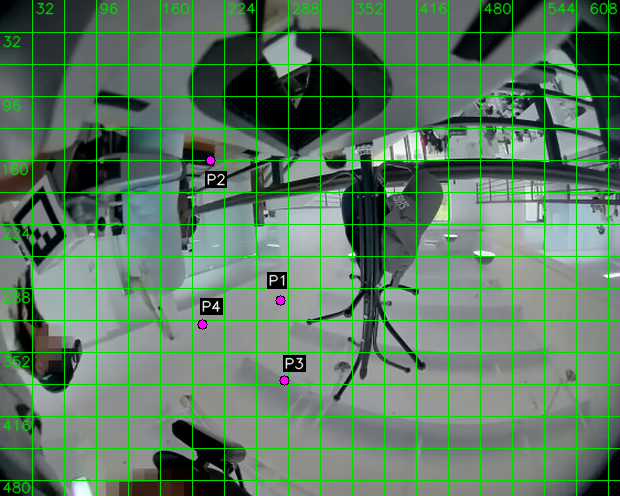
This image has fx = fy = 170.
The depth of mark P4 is 1.99 metres.
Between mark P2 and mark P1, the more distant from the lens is mark P1.
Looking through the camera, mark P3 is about 2.23 metres away.
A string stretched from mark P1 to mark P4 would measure 1.72 metres.
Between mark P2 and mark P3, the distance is 2.98 metres.
